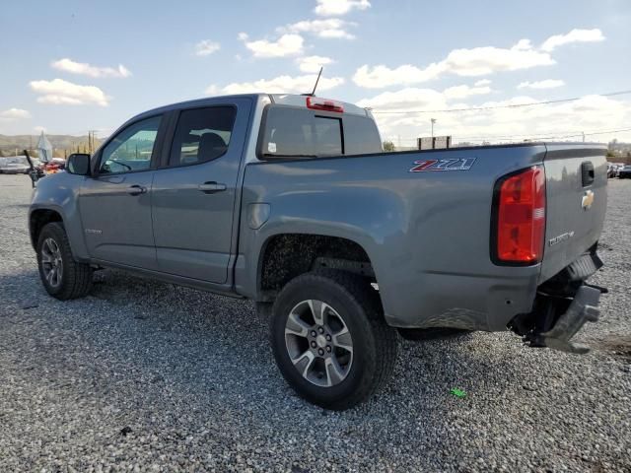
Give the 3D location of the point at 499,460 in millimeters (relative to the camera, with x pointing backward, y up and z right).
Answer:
(-2514, -1138, 933)

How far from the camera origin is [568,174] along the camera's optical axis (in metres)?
2.64

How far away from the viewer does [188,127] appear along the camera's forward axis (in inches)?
158

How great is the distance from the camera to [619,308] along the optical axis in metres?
4.87

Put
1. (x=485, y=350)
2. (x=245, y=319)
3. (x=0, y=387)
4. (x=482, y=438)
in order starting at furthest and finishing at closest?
(x=245, y=319) → (x=485, y=350) → (x=0, y=387) → (x=482, y=438)

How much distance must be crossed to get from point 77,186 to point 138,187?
117 centimetres

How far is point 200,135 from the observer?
3863mm

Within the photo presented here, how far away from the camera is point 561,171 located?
2.54 m

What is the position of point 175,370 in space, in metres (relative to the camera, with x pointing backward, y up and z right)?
(-3.56, -0.96, -1.00)

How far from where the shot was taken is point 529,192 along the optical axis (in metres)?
2.26

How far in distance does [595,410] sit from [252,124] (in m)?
2.87

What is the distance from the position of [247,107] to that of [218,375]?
1916 mm

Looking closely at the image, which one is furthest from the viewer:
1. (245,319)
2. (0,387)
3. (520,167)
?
(245,319)

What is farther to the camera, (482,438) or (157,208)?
(157,208)

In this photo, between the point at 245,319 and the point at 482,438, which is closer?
the point at 482,438

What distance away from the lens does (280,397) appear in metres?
3.18

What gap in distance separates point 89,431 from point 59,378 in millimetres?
822

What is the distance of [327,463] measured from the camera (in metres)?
2.49

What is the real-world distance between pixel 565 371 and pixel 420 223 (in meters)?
1.92

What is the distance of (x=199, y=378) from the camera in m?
3.42

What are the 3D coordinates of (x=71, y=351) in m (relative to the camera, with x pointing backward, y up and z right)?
(-3.87, -0.90, -1.91)

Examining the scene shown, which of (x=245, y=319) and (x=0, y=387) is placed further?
(x=245, y=319)

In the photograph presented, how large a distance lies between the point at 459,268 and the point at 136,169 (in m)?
3.04
